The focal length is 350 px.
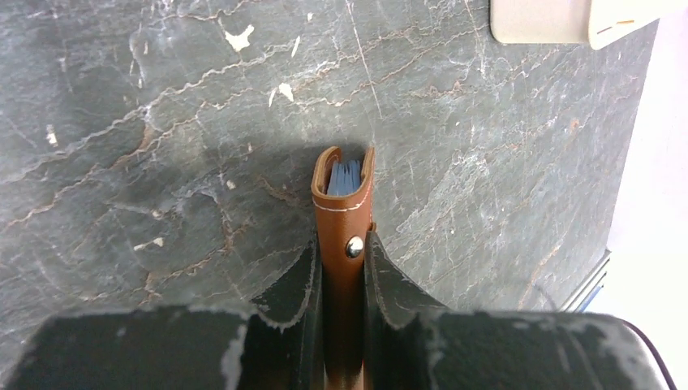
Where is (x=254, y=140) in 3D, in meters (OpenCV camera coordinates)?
(-0.036, -0.021, 0.134)

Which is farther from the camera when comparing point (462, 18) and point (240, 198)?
point (462, 18)

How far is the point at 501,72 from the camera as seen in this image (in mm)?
237

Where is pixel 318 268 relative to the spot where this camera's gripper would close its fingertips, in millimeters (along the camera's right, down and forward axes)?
(-7, 3, -47)

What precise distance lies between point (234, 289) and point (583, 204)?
0.456 meters

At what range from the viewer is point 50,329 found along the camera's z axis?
0.033 m

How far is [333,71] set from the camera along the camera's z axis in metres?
0.149

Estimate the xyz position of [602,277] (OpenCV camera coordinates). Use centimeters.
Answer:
(45.8, 14.7, 62.9)

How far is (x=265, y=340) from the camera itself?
4.3 cm

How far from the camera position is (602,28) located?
19.1 cm

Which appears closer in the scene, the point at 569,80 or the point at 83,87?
the point at 83,87

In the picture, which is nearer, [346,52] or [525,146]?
[346,52]

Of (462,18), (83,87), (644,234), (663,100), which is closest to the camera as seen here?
(83,87)

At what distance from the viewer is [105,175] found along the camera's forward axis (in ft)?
0.346

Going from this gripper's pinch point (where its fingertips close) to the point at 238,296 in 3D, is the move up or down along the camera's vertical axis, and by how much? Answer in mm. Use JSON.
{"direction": "down", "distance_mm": 23}

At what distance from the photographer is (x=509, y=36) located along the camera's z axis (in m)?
0.210

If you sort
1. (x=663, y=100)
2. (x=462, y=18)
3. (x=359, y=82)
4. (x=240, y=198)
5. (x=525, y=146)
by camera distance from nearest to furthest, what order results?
(x=240, y=198), (x=359, y=82), (x=462, y=18), (x=525, y=146), (x=663, y=100)

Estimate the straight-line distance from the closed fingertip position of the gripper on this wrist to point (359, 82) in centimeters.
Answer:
7.1

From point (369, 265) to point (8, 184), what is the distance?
0.100 metres

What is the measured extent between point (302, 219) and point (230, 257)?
3.5 cm

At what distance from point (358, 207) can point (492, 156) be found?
18.6 cm

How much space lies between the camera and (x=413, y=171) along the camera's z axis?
20.1cm

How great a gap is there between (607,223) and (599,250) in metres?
0.046

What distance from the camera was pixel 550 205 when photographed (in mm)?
363

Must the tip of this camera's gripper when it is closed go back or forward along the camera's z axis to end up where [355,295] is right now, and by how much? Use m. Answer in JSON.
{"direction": "back", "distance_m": 0.036}

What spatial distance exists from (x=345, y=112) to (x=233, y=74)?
53 millimetres

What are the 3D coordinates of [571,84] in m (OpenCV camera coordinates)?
(0.206, -0.104, 0.323)
